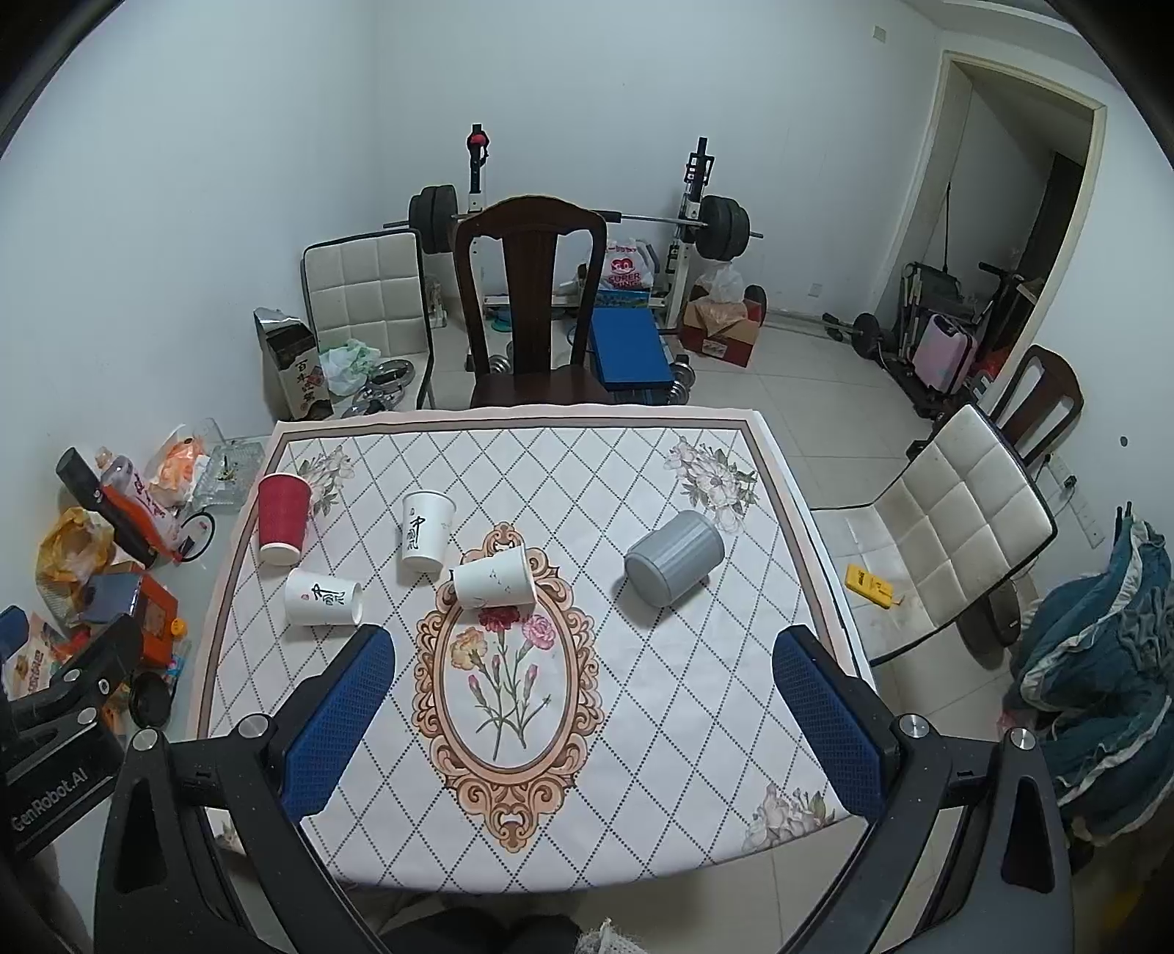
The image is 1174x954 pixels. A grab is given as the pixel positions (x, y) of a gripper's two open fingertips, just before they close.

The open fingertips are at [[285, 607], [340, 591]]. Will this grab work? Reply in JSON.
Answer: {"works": false, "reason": "slips"}

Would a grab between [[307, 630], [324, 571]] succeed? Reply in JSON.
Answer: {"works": true}

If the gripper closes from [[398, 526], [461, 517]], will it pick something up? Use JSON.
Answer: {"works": true}

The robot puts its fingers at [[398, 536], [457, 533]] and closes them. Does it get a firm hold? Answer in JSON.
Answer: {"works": true}

